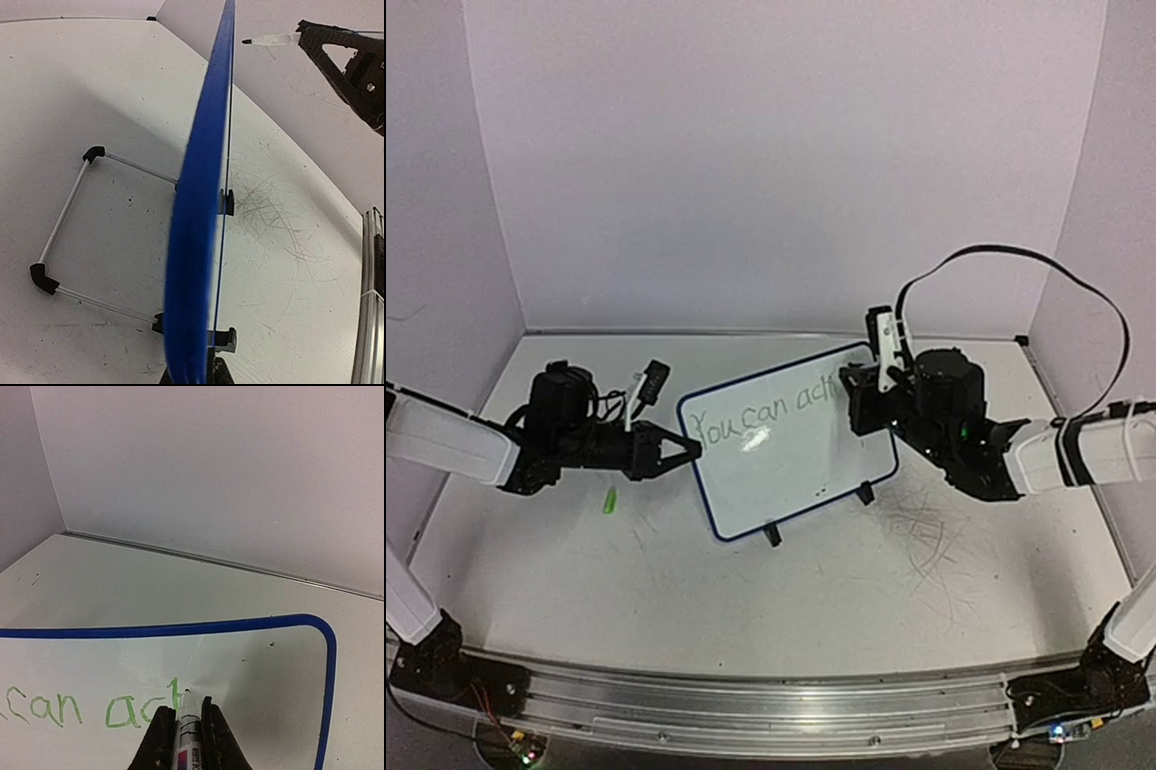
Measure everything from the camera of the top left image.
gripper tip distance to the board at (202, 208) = 0.069 m.
